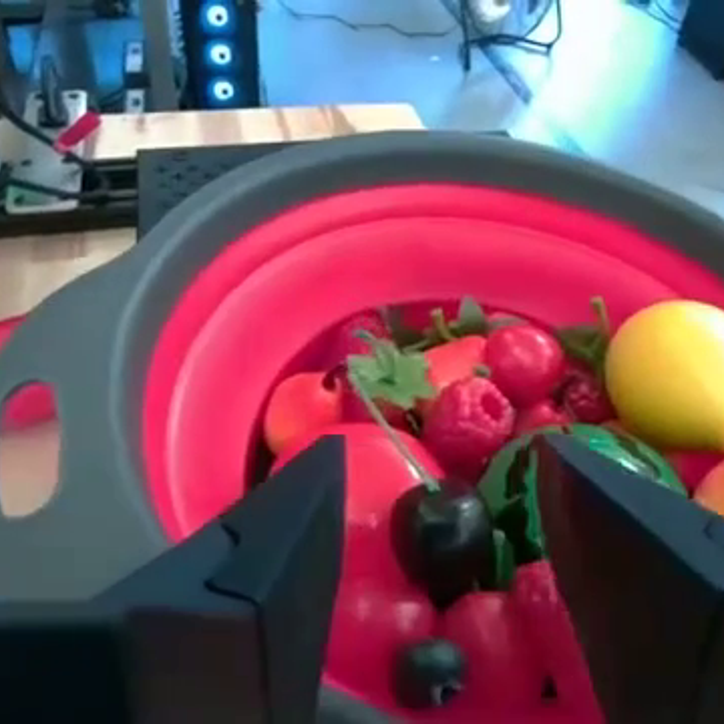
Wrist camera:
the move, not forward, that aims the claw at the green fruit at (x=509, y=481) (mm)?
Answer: 18 mm to the right and 29 mm down, roughly.
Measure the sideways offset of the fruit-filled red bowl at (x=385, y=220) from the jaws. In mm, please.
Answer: 13 mm to the left, roughly.
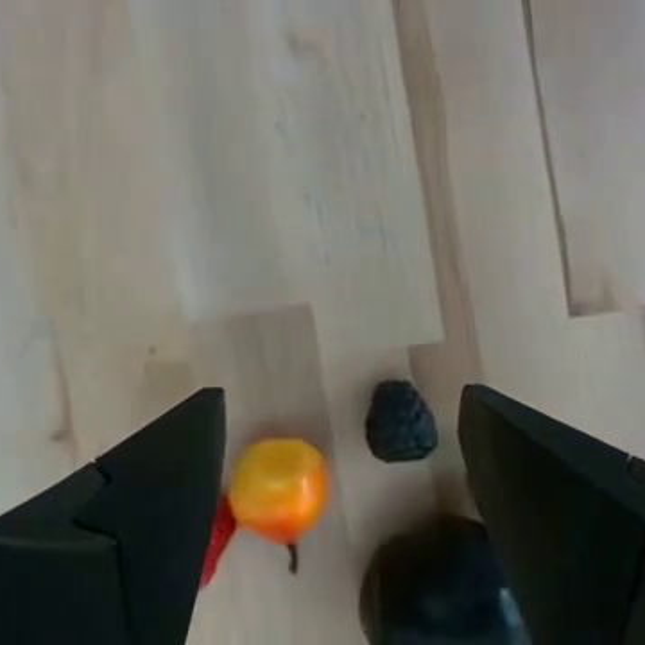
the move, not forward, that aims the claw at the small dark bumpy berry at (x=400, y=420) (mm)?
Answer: 22 mm to the right and 41 mm down, roughly.
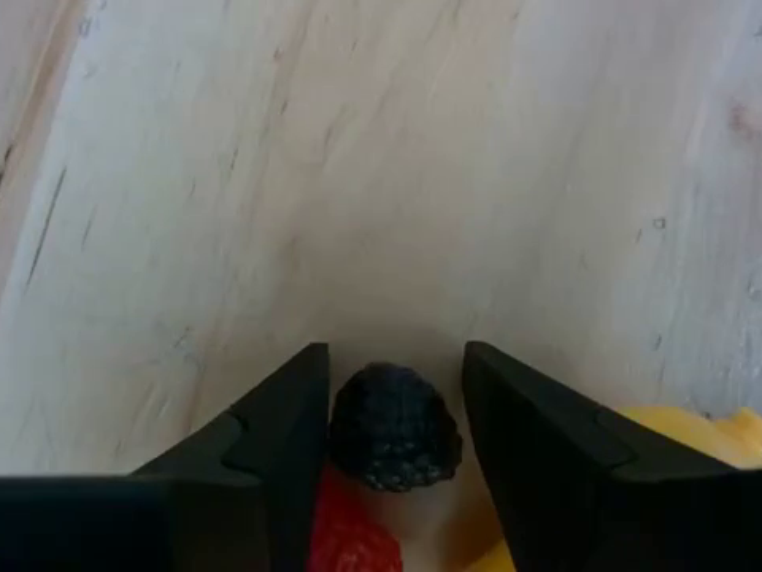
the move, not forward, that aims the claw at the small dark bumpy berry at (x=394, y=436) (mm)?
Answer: 4 mm to the left and 4 mm down, roughly.
